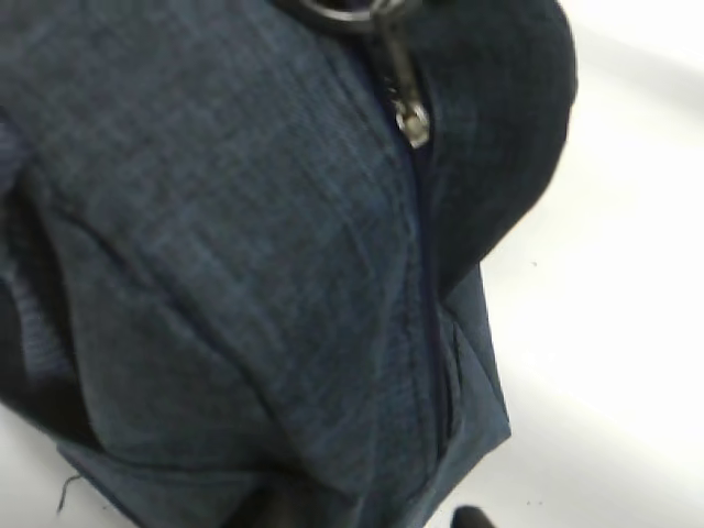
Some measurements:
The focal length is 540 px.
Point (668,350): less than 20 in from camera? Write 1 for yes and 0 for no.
1
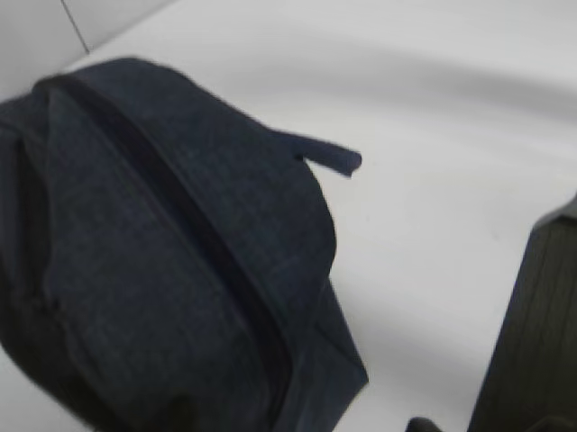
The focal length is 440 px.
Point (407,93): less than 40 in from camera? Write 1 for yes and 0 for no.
1
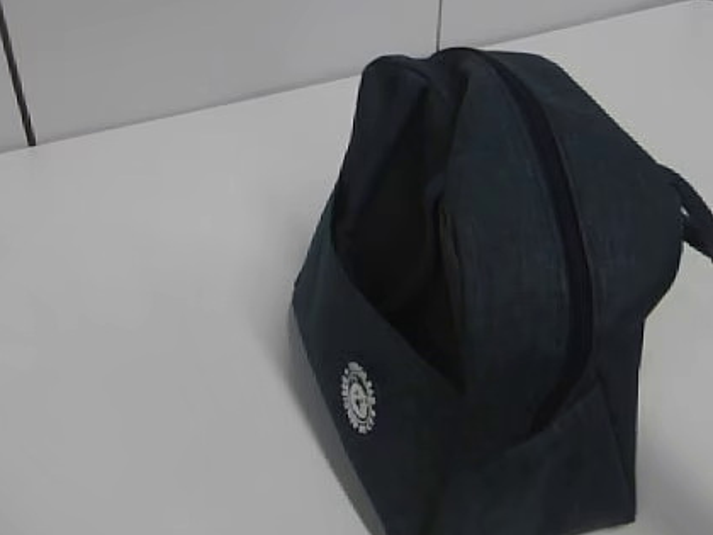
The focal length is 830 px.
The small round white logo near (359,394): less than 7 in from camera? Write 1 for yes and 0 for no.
0
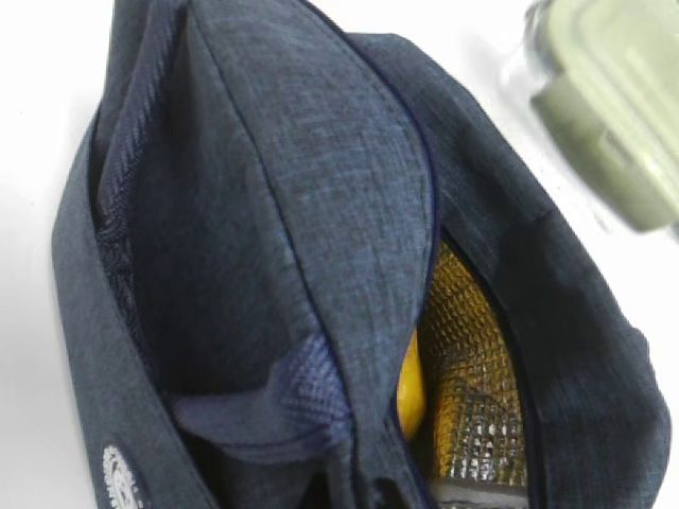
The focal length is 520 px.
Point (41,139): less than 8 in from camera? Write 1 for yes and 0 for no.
0
